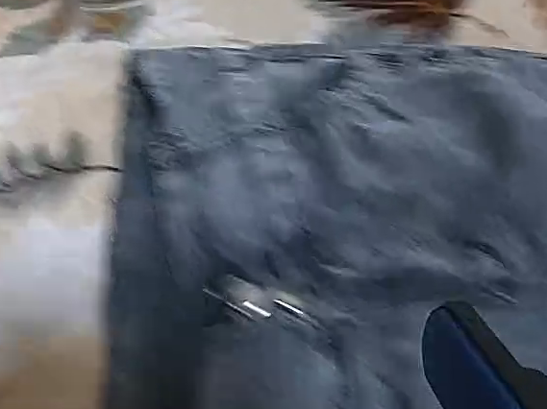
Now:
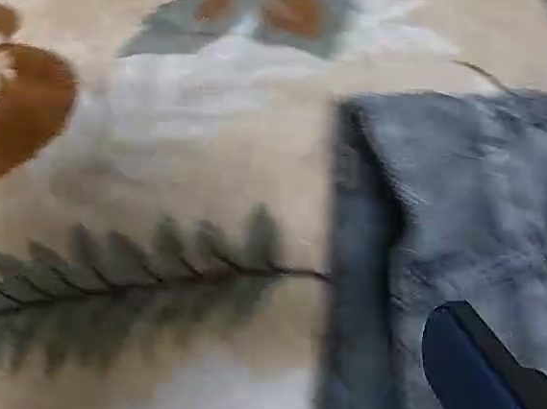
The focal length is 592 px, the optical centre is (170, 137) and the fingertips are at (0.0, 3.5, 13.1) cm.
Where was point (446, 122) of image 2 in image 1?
[198, 62]
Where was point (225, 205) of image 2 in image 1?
[51, 133]
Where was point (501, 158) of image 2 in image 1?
[238, 78]
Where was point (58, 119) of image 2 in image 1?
out of view
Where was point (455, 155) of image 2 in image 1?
[205, 80]
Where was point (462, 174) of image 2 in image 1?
[210, 91]
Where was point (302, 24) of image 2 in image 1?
[114, 29]
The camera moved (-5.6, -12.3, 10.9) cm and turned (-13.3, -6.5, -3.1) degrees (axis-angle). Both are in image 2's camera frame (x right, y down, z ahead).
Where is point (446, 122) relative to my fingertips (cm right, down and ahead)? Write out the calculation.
Same point in image 1: (198, 62)
Lens distortion: noticeable, but triangulation still works here
Without the rotation = (198, 62) rotated by (13.3, 6.5, 3.1) degrees = (278, -83)
Disparity in y = -83 − 122 = -205 px
Pixels from centre = -83 − 137 = -220 px
Depth = (focal length × move down − pixels from centre × move ahead) / disparity = (592 × (-12.3) − (-220) × 10.9) / (-205) = (-7281.6 − (-2398)) / (-205) = -4883.6 / (-205) = 23.8 cm
Right of the camera ≈ 12.0 cm
Down from the camera ≈ -0.6 cm
Offset = (right, down, depth) − fingertips = (12.0, -0.6, 23.8) − (0.0, 3.5, 13.1) = (12.0, -4.1, 10.7) cm
Is that point where the fingertips would close? no
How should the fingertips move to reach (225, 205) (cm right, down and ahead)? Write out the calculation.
Same point in image 1: (51, 133)
Lens distortion: small
Without the rotation = (51, 133) rotated by (13.3, 6.5, 3.1) degrees = (122, -11)
Disparity in y = -11 − 205 = -216 px
Pixels from centre = -11 − 137 = -148 px
Depth = (focal length × move down − pixels from centre × move ahead) / disparity = (592 × (-12.3) − (-148) × 10.9) / (-216) = (-7281.6 − (-1613.2)) / (-216) = -5668.4 / (-216) = 26.2 cm
Right of the camera = (x − centre x) × depth / focal length = (225 − 170) × 26.2 / 592 = 2.4 cm
Down from the camera = (y − centre y) × depth / focal length = (205 − 137) × 26.2 / 592 = 3.0 cm
Offset = (right, down, depth) − fingertips = (2.4, 3.0, 26.2) − (0.0, 3.5, 13.1) = (2.4, -0.5, 13.1) cm
Is that point where the fingertips would close? no
